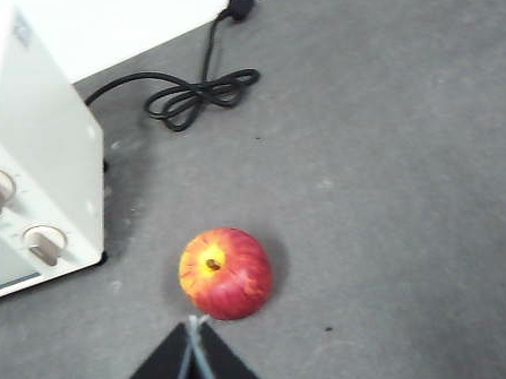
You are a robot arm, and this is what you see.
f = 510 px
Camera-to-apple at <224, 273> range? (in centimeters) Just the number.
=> 39.1
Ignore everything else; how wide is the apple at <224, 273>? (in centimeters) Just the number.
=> 7.6
